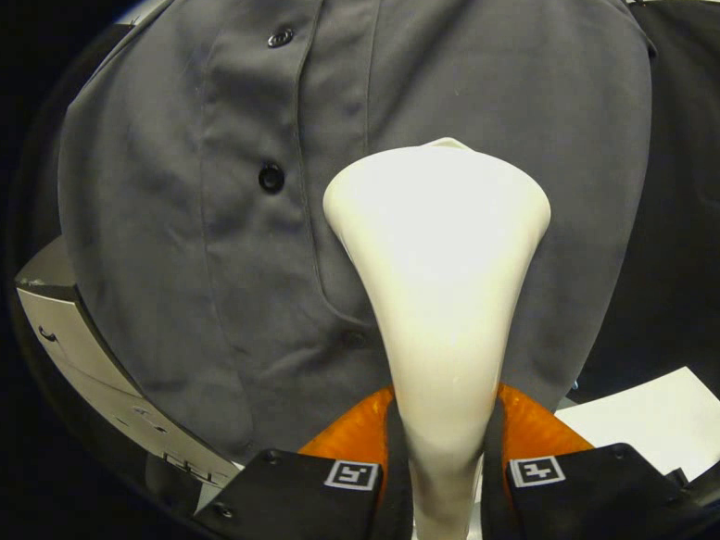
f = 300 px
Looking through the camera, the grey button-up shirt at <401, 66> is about 122 mm away.
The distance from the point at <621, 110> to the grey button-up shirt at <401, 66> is 123 mm.
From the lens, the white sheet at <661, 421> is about 326 mm away.
